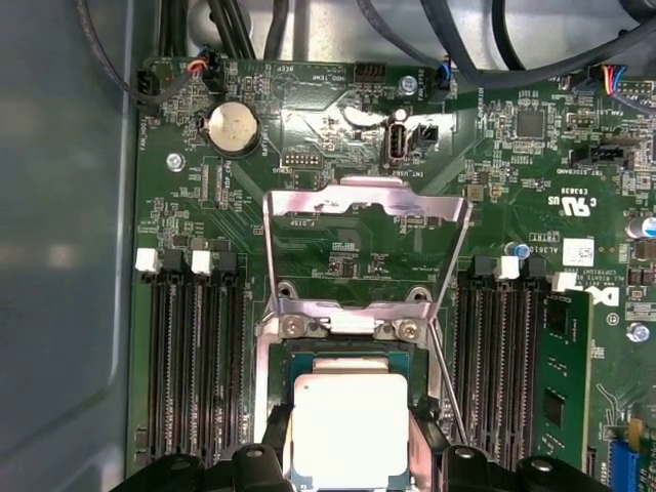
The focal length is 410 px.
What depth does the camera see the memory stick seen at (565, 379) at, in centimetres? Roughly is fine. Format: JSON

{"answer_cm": 15}

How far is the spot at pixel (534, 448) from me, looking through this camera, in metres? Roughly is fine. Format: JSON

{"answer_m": 0.16}

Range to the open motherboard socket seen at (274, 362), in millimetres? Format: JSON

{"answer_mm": 166}

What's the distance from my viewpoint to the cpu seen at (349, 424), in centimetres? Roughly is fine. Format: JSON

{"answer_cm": 15}

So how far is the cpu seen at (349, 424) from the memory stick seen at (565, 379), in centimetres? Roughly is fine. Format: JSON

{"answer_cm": 8}

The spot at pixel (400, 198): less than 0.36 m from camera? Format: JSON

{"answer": true}

